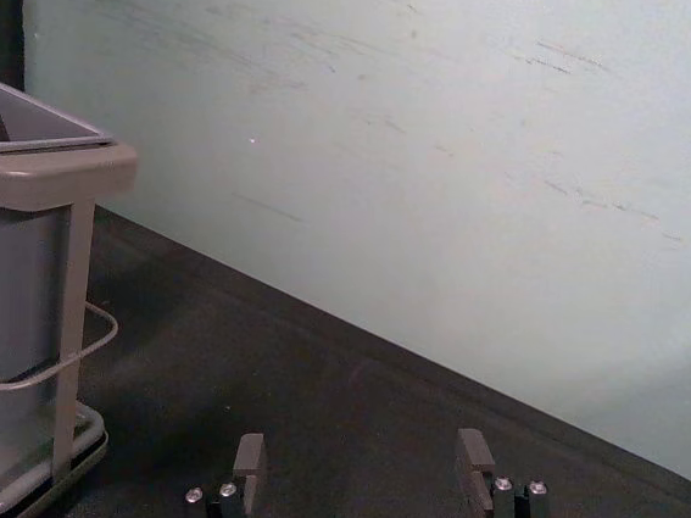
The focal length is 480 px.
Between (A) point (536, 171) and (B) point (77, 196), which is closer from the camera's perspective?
(B) point (77, 196)

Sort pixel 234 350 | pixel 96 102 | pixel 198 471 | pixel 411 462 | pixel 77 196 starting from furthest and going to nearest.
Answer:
1. pixel 96 102
2. pixel 234 350
3. pixel 411 462
4. pixel 198 471
5. pixel 77 196

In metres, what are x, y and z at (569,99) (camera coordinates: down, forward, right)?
(-0.193, 0.592, 0.271)

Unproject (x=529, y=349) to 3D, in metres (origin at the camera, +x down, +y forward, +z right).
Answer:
(0.133, 0.709, 0.270)

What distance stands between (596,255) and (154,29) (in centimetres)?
70.3

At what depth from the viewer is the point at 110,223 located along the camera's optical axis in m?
0.43

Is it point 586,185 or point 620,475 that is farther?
point 586,185

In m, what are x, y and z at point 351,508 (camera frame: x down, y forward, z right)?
(0.139, 0.263, 0.003)

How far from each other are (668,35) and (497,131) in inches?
7.81

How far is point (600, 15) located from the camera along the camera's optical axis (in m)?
0.56

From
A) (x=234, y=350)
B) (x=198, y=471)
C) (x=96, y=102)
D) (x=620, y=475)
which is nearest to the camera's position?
(x=198, y=471)

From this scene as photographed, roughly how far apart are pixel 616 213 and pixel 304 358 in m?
0.47

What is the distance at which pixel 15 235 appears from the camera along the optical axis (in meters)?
0.15

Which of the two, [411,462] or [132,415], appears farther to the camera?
[411,462]

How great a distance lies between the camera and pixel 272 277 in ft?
2.60

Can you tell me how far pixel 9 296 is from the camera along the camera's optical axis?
0.513ft

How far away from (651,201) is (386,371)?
441 millimetres

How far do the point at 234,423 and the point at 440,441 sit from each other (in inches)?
5.65

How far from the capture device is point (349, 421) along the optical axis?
0.32m

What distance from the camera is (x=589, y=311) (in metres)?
0.67

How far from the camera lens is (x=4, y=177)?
12.4cm

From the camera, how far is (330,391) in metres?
0.34

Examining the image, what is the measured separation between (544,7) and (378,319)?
470mm
